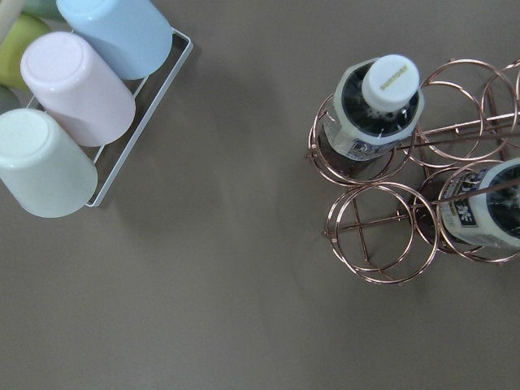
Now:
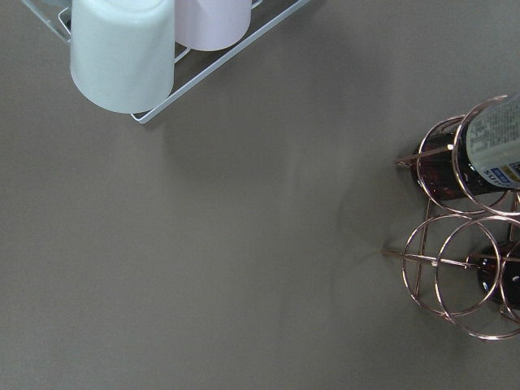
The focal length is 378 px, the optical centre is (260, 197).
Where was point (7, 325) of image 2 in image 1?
out of view
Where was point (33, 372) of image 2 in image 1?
out of view
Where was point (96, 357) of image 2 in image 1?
out of view
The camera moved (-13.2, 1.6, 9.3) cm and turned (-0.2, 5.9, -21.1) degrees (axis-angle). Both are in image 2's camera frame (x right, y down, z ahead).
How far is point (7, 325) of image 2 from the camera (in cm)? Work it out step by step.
Same point in image 1: out of view, so can't triangulate
Depth by eye ≈ 36.9 cm
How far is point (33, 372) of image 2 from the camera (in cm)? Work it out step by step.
Same point in image 1: out of view, so can't triangulate
Depth by eye ≈ 36.8 cm
